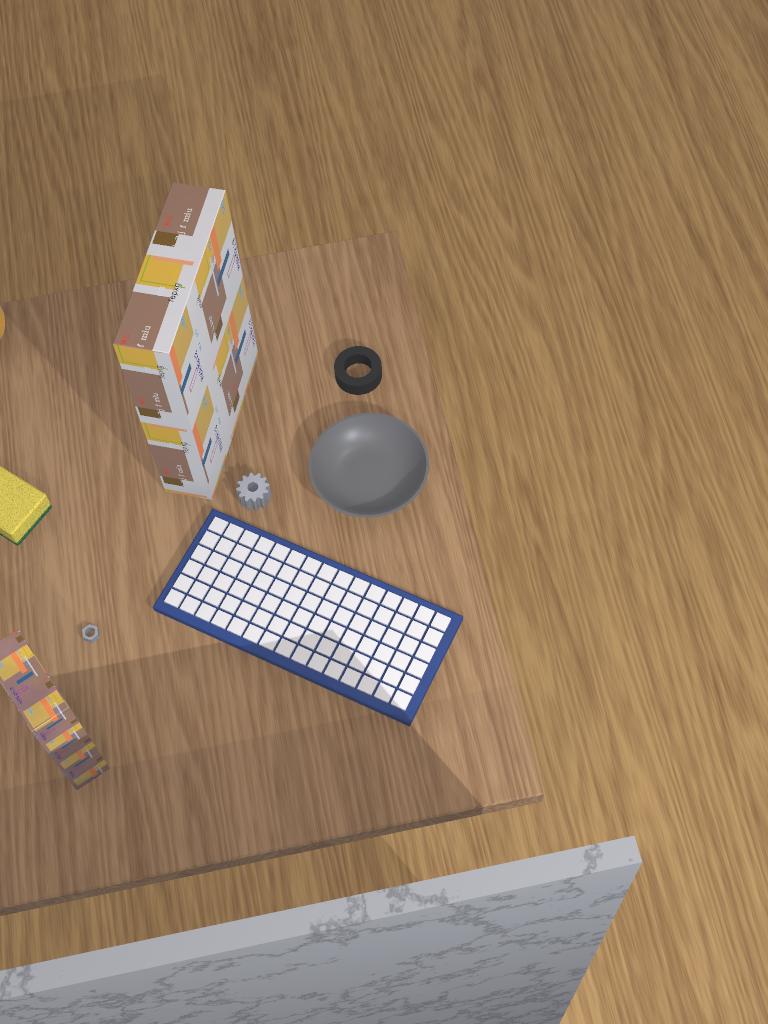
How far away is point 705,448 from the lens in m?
2.360

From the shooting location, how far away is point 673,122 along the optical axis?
8.828 ft

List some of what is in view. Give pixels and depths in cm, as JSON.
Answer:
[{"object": "bowl", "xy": [368, 465], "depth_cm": 158.4}]

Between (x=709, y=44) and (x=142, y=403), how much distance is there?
1811 mm

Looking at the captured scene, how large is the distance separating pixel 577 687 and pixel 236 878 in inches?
22.98

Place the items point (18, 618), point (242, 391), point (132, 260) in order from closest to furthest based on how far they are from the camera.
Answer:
point (18, 618) → point (242, 391) → point (132, 260)

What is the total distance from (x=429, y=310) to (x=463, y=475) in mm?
338

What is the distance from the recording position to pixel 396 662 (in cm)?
146.0

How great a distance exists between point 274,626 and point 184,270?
379mm

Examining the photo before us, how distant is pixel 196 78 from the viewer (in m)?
2.785

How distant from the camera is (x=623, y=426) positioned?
238.5cm

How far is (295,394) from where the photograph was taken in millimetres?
1636

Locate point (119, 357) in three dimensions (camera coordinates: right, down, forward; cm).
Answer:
(-25.0, -14.6, 134.6)

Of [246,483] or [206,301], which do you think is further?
[246,483]

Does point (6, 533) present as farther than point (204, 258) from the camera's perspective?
Yes

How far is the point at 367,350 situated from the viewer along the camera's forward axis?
163.8 centimetres

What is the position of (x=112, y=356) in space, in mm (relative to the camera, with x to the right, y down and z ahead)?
(-318, -182, 1669)

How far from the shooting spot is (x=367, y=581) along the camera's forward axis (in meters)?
1.507
